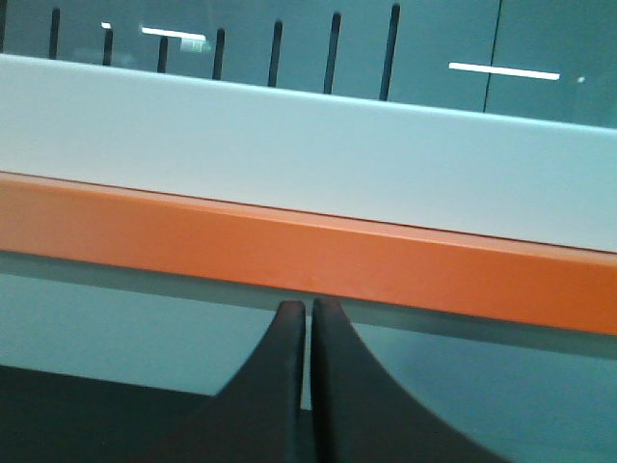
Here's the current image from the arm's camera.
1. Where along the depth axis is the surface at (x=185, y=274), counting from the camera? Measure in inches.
8.3 inches from the camera.
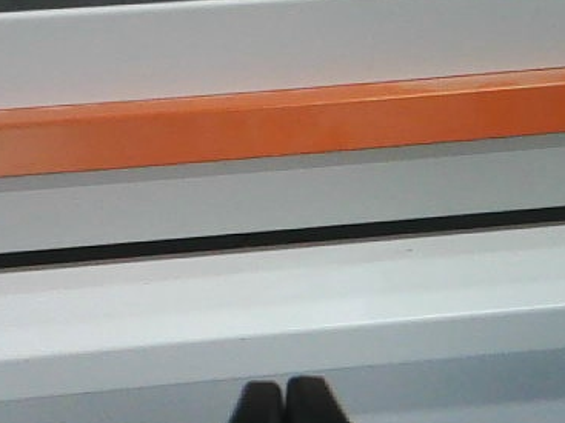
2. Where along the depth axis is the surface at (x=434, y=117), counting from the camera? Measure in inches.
11.8 inches from the camera.
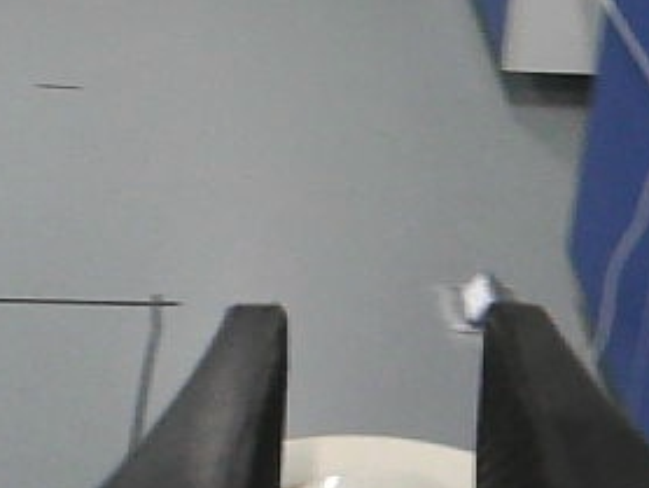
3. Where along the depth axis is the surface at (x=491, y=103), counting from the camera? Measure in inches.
94.1 inches from the camera.
